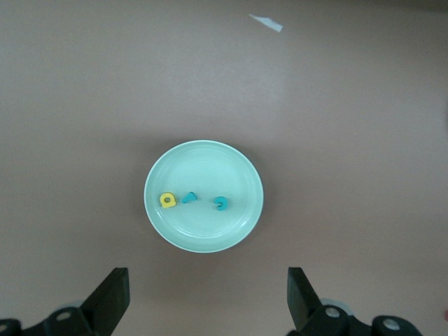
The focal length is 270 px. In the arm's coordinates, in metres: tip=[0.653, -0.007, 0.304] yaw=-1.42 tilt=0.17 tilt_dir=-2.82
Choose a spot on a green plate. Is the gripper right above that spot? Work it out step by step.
Green plate: pixel (208, 168)
Where the gripper would land: (214, 163)
Error right in the image ≈ -0.010 m
Error up in the image ≈ -0.009 m
Image right, in the arm's axes = (cos(yaw), sin(yaw)) = (cos(-1.42), sin(-1.42)) = (0.150, -0.989)
Image up, in the arm's axes = (-sin(yaw), cos(yaw)) = (0.989, 0.150)
Move = error right · image right + error up · image up = -0.010 · (0.150, -0.989) + (-0.009) · (0.989, 0.150) = (-0.010, 0.009) m
Goal = tip + move = (0.653, -0.007) + (-0.010, 0.009) = (0.643, 0.002) m
Distance to move = √((-0.010)² + 0.009²) = 0.013 m
Lined up (within 0.02 m)? 0.013 < 0.02, so yes
